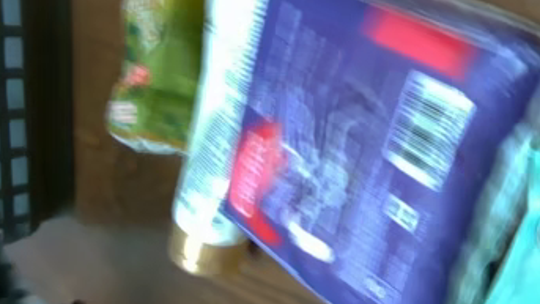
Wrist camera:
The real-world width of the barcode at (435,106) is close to 1 in.
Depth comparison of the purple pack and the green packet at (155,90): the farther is the green packet.
